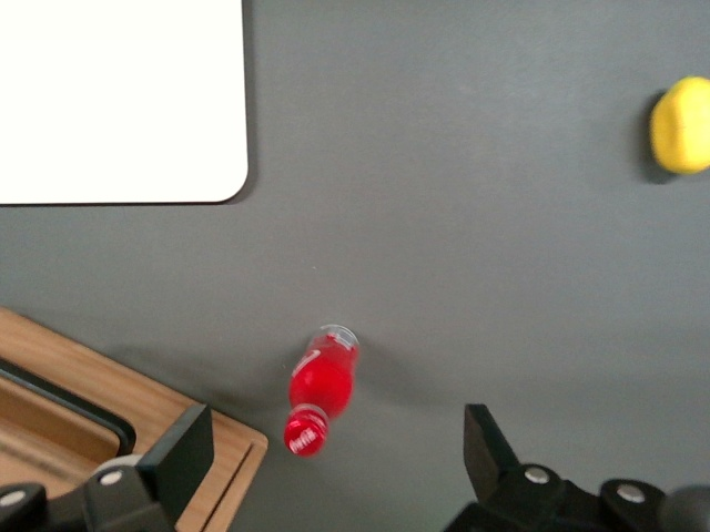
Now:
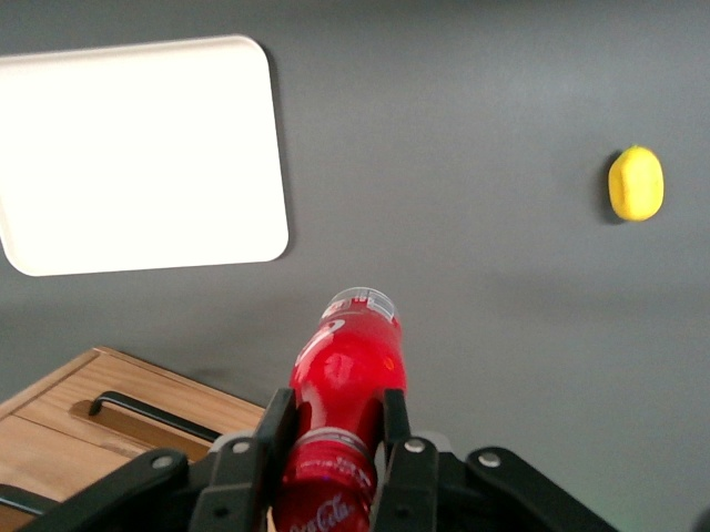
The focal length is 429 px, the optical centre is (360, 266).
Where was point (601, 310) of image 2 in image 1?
[641, 296]
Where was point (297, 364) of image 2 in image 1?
moved
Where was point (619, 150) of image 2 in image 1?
[666, 87]
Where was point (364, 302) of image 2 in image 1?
moved
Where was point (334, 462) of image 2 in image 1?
moved
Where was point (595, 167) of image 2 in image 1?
[634, 109]
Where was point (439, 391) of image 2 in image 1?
[431, 394]
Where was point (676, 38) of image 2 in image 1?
out of view
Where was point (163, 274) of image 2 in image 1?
[86, 214]
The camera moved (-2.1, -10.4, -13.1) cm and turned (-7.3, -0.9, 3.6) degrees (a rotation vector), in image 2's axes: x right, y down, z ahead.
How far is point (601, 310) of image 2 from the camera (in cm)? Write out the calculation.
Match in image 1: (641, 296)
Lens distortion: small
Corrected for the turn = (641, 296) rotated by (7.3, 0.9, -3.6) degrees = (651, 223)
Parallax in y = 223 - 310 = -87 px
Pixels from centre = 223 - 266 = -43 px
Depth = (focal length * move down - pixels from centre * move ahead) / parallax = (429 * (-10.4) - (-43) * (-13.1)) / (-87) = (-4461.6 - 563.3) / (-87) = -5024.9 / (-87) = 57.8 cm
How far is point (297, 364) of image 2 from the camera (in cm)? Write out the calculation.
Match in image 1: it moved, so can't triangulate
Depth by eye: about 16.9 cm
